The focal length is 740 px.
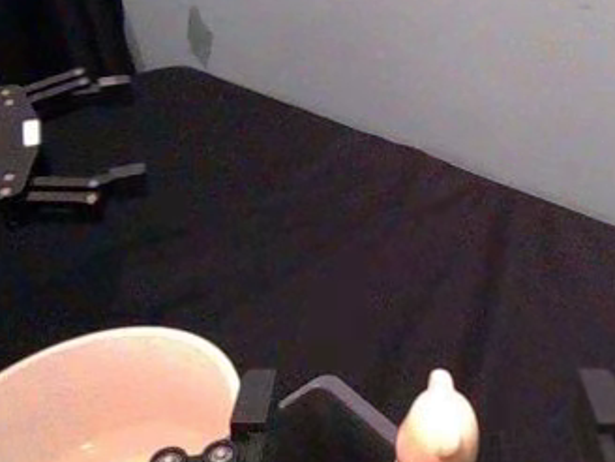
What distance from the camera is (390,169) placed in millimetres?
586

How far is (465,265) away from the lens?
17.98 inches

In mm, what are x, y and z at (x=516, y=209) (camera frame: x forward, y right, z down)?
(498, 144, -15)

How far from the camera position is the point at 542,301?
414 millimetres

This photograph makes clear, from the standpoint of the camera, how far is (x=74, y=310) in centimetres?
50.4

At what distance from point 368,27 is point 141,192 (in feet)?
0.92

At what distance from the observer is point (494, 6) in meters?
0.47

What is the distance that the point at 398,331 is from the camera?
42.1cm

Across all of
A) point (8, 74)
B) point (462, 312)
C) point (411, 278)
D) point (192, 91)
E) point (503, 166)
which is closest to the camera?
point (462, 312)

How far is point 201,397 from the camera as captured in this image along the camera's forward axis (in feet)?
1.11

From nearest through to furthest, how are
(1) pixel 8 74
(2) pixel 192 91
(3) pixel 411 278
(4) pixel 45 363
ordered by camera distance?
1. (4) pixel 45 363
2. (3) pixel 411 278
3. (2) pixel 192 91
4. (1) pixel 8 74

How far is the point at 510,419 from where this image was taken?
1.155 feet

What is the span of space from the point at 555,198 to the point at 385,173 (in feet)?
0.45

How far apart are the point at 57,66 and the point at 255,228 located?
62.2 cm

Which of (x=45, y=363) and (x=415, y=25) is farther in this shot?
(x=415, y=25)

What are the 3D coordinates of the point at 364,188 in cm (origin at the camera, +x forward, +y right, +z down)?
(56.7, 4.5, -3.3)

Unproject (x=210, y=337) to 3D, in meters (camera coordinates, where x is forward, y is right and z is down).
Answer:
(0.452, -0.055, 0.061)

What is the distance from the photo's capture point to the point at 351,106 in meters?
0.68

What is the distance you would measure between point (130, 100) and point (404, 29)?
0.23m

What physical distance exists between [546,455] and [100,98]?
12.44 inches

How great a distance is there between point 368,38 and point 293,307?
26.0cm

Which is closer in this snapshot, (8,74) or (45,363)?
(45,363)

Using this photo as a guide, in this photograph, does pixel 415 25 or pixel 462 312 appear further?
pixel 415 25
